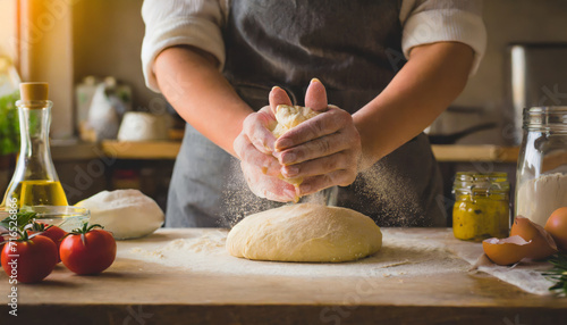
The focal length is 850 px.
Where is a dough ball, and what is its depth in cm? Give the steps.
Location: (305, 234)
Opposite edges: (227, 238), (381, 233)
Apparent size = sqrt((381 - 227)^2 + (238 - 233)^2) = 154 px
True size ≈ 21.7 cm
Depth = focal length * true size / apparent size = 850 * 21.7 / 154 = 119.8 cm
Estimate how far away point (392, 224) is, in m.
1.458
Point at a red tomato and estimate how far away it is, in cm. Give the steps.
Location: (87, 250)
Opposite edges: (59, 253), (115, 247)
Apparent size = sqrt((115 - 59)^2 + (253 - 247)^2) = 56 px
True size ≈ 7.2 cm
Depth = focal length * true size / apparent size = 850 * 7.2 / 56 = 109.3 cm
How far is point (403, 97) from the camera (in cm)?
127.9
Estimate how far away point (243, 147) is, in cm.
114.1
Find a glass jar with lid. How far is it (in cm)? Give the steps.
Location: (481, 206)
Opposite edges: (477, 240), (483, 173)
Apparent size = sqrt((483 - 477)^2 + (240 - 173)^2) = 67 px
True size ≈ 10.2 cm
Depth = focal length * true size / apparent size = 850 * 10.2 / 67 = 129.4 cm
